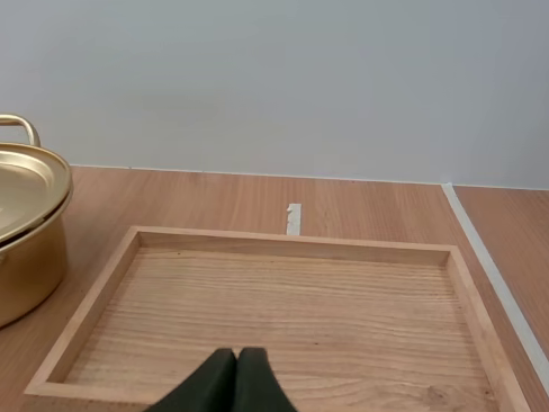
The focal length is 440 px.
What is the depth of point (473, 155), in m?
0.460
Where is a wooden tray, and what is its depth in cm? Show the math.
Location: (377, 333)
Edge pixels: (69, 324), (504, 353)
Apparent span = sqrt((504 - 69)^2 + (353 - 324)^2) = 436 px
True span: about 26.2 cm
Distance = focal length * true span / apparent span = 440 * 26.2 / 436 = 26.4 cm
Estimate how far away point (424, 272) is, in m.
0.338
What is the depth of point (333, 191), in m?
0.460
